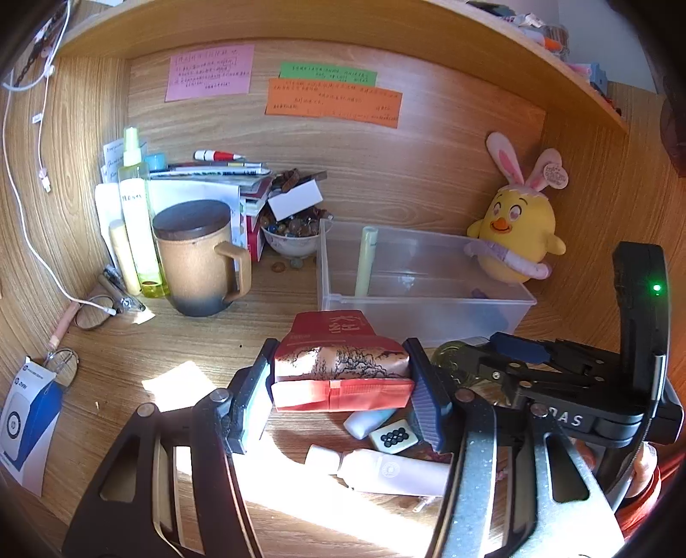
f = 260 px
Which is the more distant of the point at column 390, row 315 and the point at column 352, row 493? Format: JSON
=> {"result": "point at column 390, row 315"}
Which is the more distant of the point at column 430, row 476 and the point at column 300, row 362? Format: JSON
=> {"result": "point at column 430, row 476"}
Which is the more distant of the point at column 550, row 201 and the point at column 500, row 380? Format: JSON
=> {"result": "point at column 550, row 201"}
Tell me how far into the scene the point at column 393, row 329 sits, measured from the camera. Give it in centimeters. Format: JSON
=> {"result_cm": 25.8}
How far does the point at column 550, row 201 sit from the point at column 300, row 362? Give it in centimeters. Format: JSON
=> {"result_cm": 54.4}
